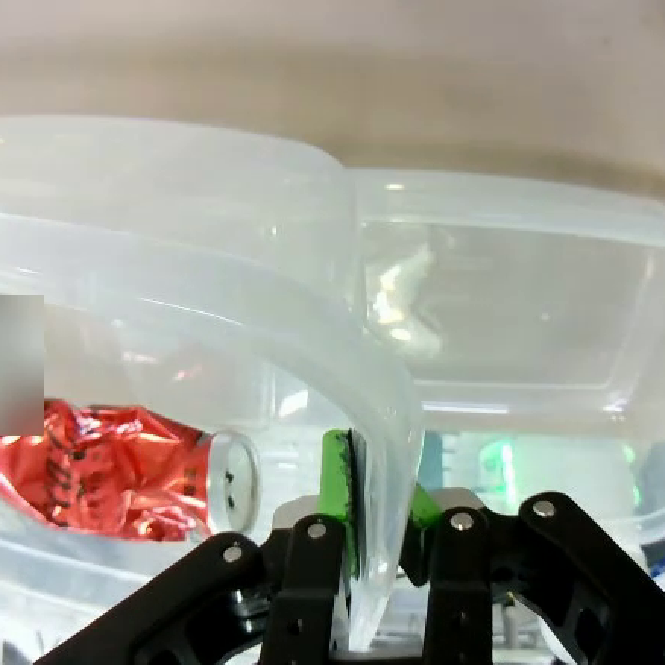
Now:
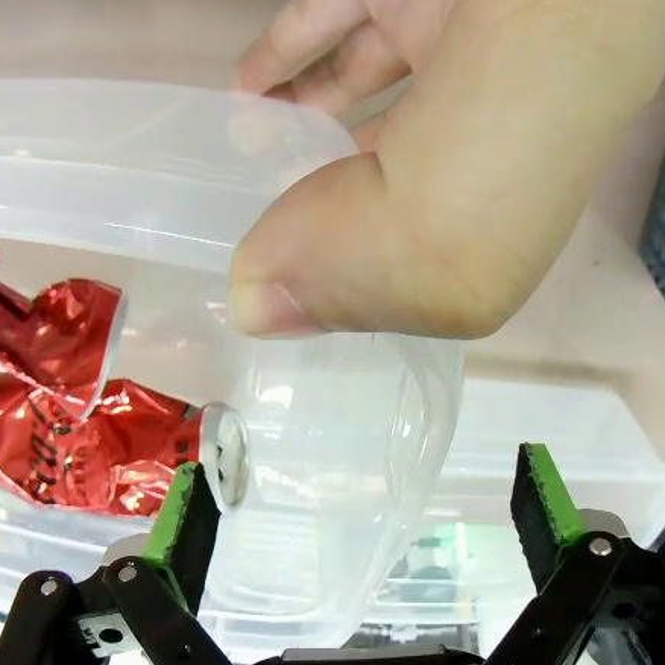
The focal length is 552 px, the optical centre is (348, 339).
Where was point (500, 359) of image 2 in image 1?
[545, 153]
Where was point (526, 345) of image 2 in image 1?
[575, 132]
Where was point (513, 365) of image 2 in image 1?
[563, 163]
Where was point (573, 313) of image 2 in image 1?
[628, 88]
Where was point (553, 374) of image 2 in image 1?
[615, 181]
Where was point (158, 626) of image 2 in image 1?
on the gripper
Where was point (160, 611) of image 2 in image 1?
on the gripper
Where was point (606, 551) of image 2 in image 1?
on the gripper
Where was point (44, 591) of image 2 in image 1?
on the gripper
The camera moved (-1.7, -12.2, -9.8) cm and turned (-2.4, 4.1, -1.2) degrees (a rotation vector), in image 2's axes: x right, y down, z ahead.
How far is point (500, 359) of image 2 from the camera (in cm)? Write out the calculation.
Match in image 1: (545, 153)
Lens distortion: too large to triangulate
Depth by eye ≈ 37.0 cm
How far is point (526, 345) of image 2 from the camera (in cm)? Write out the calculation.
Match in image 1: (575, 132)
Lens distortion: too large to triangulate
Depth by eye ≈ 36.2 cm
